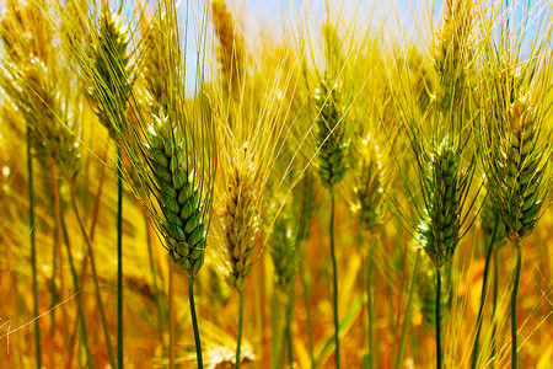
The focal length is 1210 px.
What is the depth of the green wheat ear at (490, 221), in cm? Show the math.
Edges: (487, 196), (497, 247)
Actual size ≈ 2.6 cm
Size in the image = √((497 - 487)² + (247 - 196)²) = 52 px
Depth = focal length · actual size / size in the image = 1210 · 2.6 / 52 = 60.5 cm
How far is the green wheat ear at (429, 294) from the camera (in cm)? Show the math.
Edges: (426, 255), (427, 323)
Actual size ≈ 3.7 cm
Size in the image = √((427 - 426)² + (323 - 255)²) = 68 px
Depth = focal length · actual size / size in the image = 1210 · 3.7 / 68 = 65.8 cm
